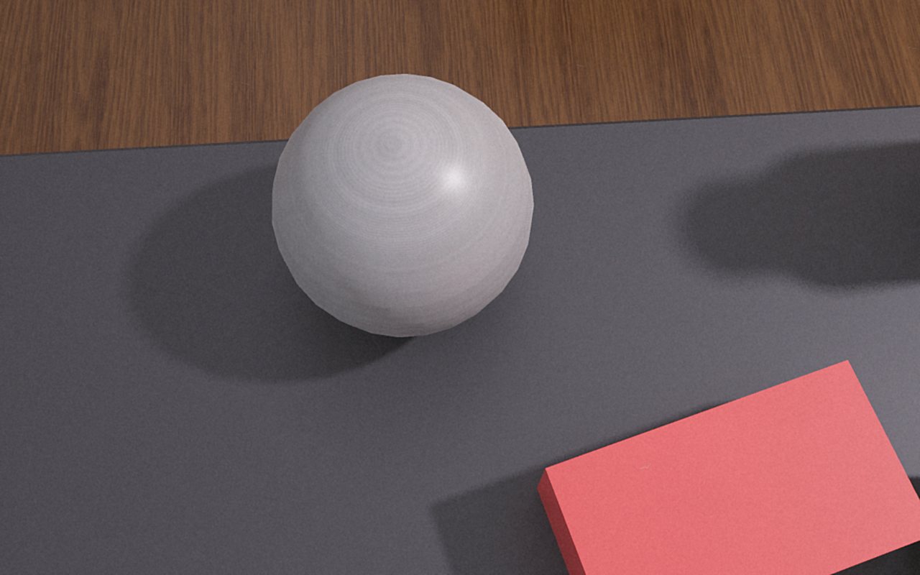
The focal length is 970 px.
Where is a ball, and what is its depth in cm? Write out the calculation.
Pixel: (402, 205)
Edges: (383, 334), (420, 76)
Apparent size = √((420 - 383)² + (334 - 76)²) = 261 px
Real size ≈ 6.3 cm
Distance = focal length · real size / apparent size = 970 · 6.3 / 261 = 23.4 cm
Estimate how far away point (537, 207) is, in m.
0.28
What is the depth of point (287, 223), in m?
0.23
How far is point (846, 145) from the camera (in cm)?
29.2
